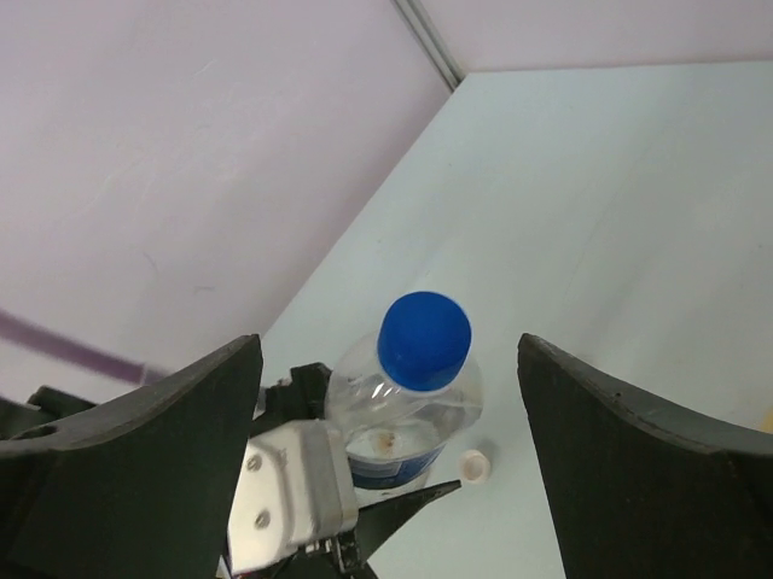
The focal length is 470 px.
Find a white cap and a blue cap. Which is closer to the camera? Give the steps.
White cap: at (474, 463), depth ≈ 47.3 cm
Blue cap: at (425, 337), depth ≈ 14.9 cm
Depths: 14.9 < 47.3
Answer: blue cap
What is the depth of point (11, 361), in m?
0.684
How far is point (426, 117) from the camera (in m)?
0.943
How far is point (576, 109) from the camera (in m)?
0.665
